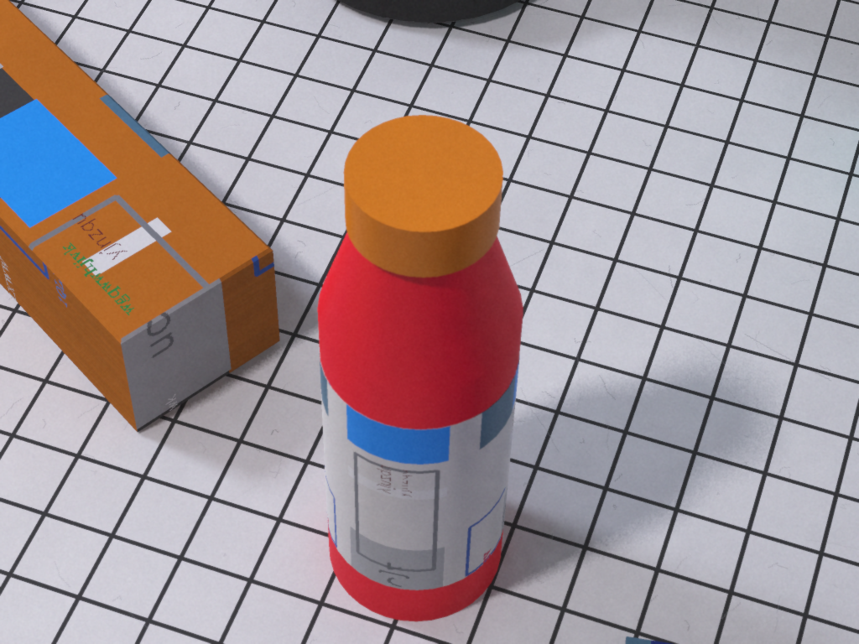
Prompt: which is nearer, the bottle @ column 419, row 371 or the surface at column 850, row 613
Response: bottle @ column 419, row 371

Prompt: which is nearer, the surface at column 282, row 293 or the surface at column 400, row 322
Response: surface at column 400, row 322

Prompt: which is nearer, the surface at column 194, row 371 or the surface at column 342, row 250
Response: surface at column 342, row 250

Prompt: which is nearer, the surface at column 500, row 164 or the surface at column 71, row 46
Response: surface at column 500, row 164

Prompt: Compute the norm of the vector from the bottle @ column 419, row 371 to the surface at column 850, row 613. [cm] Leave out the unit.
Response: 14.3

